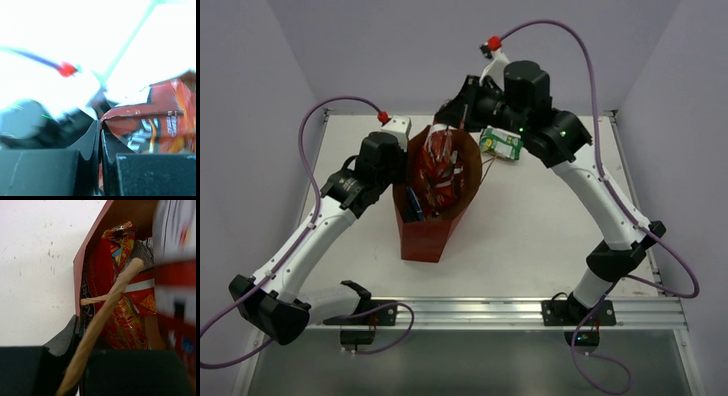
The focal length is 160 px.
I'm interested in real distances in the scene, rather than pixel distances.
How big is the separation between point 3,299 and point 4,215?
242 millimetres

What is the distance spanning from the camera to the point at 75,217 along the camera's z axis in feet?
1.418

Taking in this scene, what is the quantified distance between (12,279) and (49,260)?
11.0cm

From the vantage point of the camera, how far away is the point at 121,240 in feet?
0.673

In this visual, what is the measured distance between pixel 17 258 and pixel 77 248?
163 mm

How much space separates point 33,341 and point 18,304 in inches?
4.08

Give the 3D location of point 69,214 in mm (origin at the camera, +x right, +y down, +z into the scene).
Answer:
(-79, -231, 434)

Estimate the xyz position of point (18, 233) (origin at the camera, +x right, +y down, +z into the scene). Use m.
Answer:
(-0.219, -0.178, 0.425)

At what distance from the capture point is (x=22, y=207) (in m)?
0.436

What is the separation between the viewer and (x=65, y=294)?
1.326 feet

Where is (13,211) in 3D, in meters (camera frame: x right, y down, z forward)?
(-0.239, -0.243, 0.434)

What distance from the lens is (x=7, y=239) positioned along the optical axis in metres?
0.423

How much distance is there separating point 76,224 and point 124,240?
272mm

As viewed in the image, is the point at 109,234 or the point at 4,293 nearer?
the point at 109,234

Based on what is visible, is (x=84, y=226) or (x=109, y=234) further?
(x=84, y=226)

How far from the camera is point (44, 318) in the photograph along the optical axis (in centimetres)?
39.6

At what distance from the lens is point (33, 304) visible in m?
0.400

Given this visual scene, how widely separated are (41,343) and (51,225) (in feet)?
1.028

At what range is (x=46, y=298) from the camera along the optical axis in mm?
402

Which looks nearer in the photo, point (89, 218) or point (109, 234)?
point (109, 234)

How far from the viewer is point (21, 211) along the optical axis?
0.434 m
